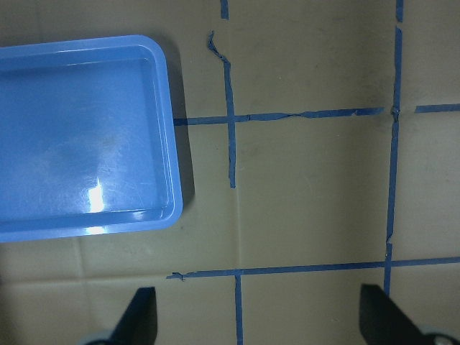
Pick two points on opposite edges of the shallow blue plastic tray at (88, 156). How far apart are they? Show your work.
True size ≈ 26.2 cm
Opposite edges: (75, 41), (92, 233)
Size in pixels = √((92 - 75)² + (233 - 41)²) = 193 px
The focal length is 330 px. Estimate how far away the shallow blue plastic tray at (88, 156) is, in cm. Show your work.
Distance from the camera = focal length × true size / size in pixels = 330 × 26.2 / 193 = 44.8 cm
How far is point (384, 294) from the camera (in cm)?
13.3
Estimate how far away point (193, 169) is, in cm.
49.3
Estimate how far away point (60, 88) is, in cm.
46.9
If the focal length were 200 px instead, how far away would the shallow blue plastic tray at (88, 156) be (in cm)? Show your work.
Distance from the camera = focal length × true size / size in pixels = 200 × 26.2 / 193 = 27.2 cm
